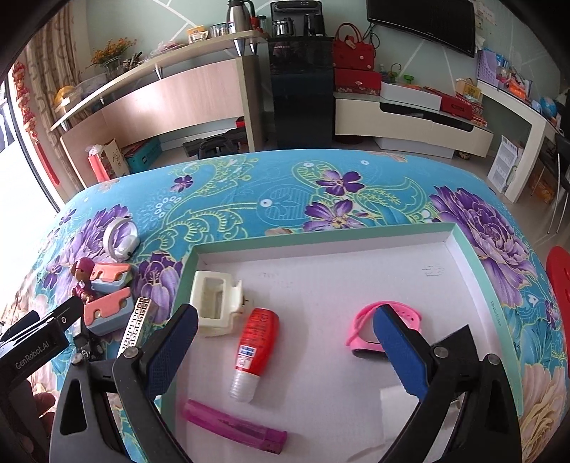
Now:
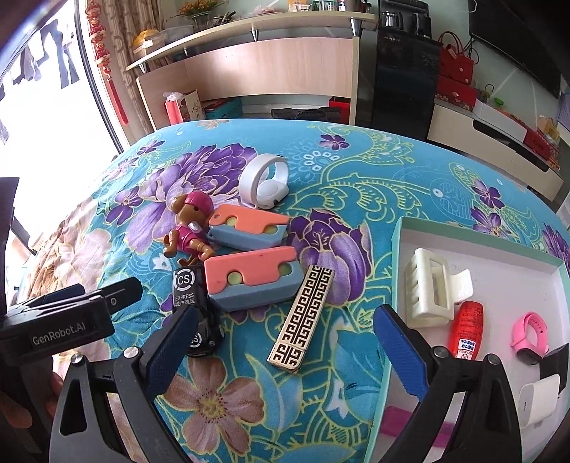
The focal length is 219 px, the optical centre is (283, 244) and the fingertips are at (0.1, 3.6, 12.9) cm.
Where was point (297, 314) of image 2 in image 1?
[128, 333]
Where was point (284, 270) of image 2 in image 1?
[124, 304]
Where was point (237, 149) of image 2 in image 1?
[117, 210]
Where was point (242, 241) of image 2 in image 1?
[106, 288]
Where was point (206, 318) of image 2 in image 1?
[88, 342]
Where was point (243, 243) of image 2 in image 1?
[107, 289]
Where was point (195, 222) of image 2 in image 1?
[81, 281]
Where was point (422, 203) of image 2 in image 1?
[244, 219]
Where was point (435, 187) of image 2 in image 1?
[264, 198]
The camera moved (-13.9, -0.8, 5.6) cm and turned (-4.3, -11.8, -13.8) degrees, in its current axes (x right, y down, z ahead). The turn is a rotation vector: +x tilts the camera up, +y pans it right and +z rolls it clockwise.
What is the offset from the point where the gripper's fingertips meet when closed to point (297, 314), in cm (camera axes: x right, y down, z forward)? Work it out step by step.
Match in image 1: (128, 333)
Lens distortion: too large to triangulate
Depth by eye ≈ 14.1 cm
Right of the camera ≈ 0.9 cm
Down from the camera ≈ 4.7 cm
From the fingertips = (right, down, depth) - fingertips = (0.9, 4.7, 14.1) - (0.1, 3.6, 12.9) = (0.8, 1.1, 1.2) cm
Between the fingers? maybe
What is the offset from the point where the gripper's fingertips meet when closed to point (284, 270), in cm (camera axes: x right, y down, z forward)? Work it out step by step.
Match in image 1: (124, 304)
Lens distortion: too large to triangulate
Depth by eye ≈ 16.0 cm
Right of the camera = (x - centre x) · depth / focal length = (284 - 283) · 16.0 / 219 = 0.1 cm
Down from the camera = (y - centre y) · depth / focal length = (270 - 244) · 16.0 / 219 = 1.9 cm
From the fingertips = (right, down, depth) - fingertips = (0.1, 1.9, 16.0) - (0.1, 3.6, 12.9) = (0.0, -1.7, 3.1) cm
Between the fingers? no
